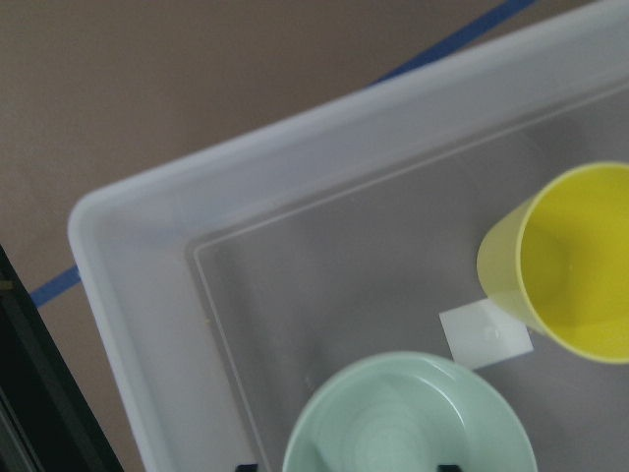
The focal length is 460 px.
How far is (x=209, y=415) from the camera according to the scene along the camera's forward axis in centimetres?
23.6

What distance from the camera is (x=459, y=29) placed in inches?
10.92

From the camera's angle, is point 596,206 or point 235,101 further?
point 235,101

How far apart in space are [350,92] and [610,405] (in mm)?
233

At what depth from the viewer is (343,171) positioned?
26.3cm

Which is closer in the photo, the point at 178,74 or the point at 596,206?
the point at 596,206

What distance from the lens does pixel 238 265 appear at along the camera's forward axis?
0.269m

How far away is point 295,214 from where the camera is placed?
0.885 feet

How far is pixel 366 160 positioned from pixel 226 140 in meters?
0.086

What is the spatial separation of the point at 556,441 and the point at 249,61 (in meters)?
0.284

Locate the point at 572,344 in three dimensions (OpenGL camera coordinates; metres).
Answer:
(0.104, -0.043, -0.184)

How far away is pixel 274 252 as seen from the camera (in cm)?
26.9

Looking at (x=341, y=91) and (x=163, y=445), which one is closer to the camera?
(x=163, y=445)

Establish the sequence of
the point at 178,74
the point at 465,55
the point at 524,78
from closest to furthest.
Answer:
the point at 465,55, the point at 524,78, the point at 178,74

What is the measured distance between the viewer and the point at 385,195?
0.269m

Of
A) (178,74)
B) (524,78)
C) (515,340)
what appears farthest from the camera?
(178,74)

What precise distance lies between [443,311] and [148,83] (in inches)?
8.84

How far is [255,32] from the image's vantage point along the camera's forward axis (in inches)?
11.11

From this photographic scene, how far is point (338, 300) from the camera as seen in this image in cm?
26.5

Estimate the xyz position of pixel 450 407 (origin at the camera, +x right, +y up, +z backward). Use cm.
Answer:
(7.6, -9.4, -25.5)

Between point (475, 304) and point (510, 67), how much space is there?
0.432 ft

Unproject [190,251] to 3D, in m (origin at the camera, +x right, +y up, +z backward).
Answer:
(-0.073, -0.007, -0.269)

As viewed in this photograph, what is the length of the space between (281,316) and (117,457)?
0.409 ft
